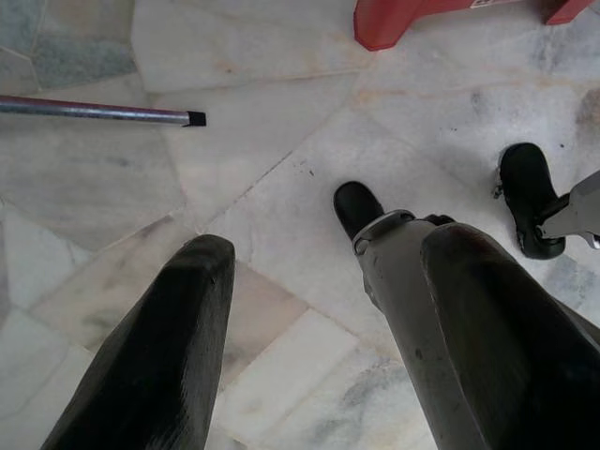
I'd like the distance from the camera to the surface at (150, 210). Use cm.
Around 63.3 cm.

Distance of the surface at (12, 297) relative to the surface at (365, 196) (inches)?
It comes to 25.4 in.

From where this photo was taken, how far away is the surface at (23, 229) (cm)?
Roughly 64.5 cm from the viewpoint.

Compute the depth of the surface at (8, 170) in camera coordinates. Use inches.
Estimated at 24.8 in.

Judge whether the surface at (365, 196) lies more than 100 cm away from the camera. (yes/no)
no

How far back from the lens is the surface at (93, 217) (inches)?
25.1 in.

